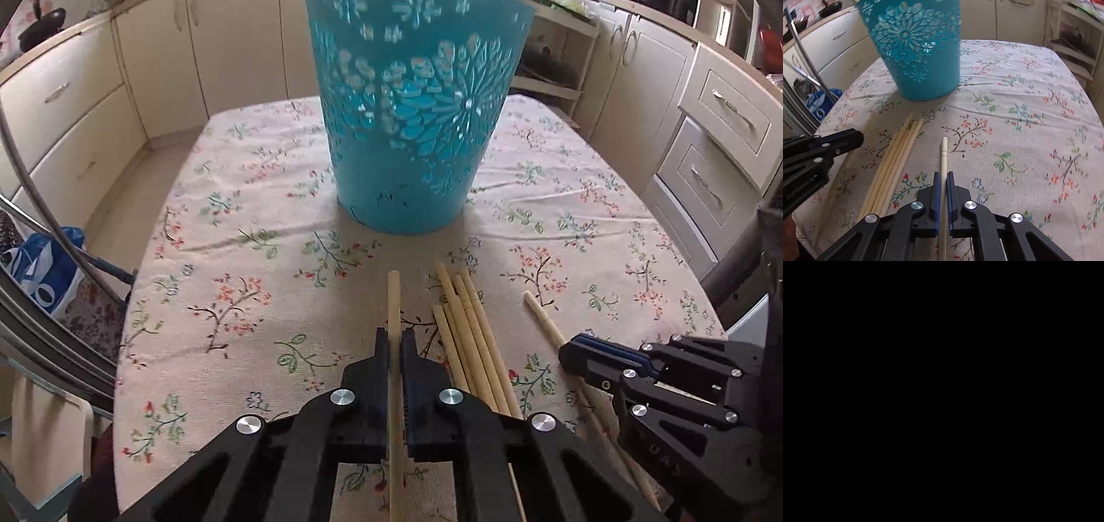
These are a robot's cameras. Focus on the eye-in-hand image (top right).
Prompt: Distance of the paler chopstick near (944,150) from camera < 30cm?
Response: Yes

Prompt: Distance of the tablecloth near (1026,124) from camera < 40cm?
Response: Yes

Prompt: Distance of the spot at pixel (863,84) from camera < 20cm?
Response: No

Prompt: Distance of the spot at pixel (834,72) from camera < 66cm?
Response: No

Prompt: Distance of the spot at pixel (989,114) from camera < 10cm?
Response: No

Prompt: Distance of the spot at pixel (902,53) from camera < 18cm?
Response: Yes

